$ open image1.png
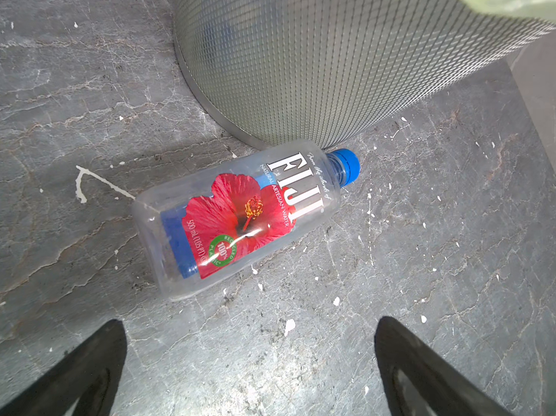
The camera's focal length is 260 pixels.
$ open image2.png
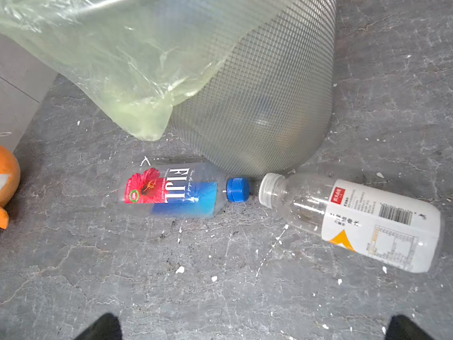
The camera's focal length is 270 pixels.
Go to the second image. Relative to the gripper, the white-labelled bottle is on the right.
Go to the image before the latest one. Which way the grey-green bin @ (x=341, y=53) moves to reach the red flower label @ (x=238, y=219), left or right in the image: left.
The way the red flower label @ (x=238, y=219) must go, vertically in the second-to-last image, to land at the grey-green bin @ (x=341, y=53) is up.
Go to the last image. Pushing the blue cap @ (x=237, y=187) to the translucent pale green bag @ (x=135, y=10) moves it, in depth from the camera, closer
